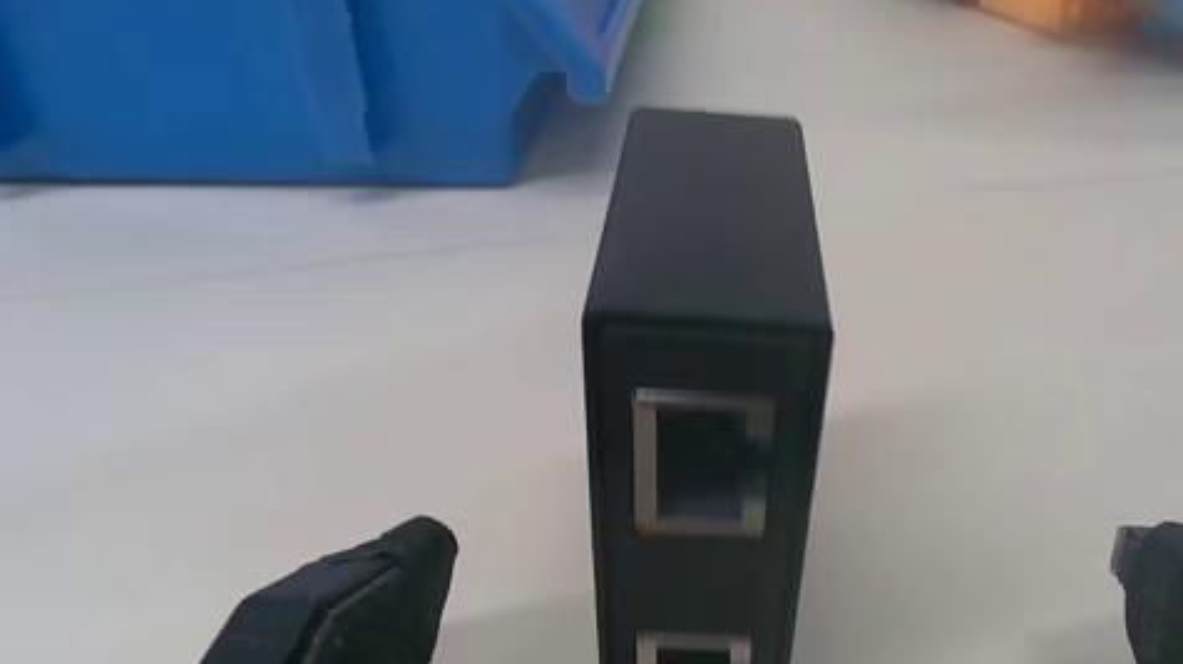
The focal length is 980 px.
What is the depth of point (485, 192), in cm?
22.9
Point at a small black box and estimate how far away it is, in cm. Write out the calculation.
Location: (709, 327)
Endpoints: (587, 435), (818, 435)
Span in pixels = 818 - 587 = 231 px
True span: about 1.9 cm
Depth = focal length * true span / span in pixels = 980 * 1.9 / 231 = 8.1 cm
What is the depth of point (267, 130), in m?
0.216
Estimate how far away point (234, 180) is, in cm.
22.8
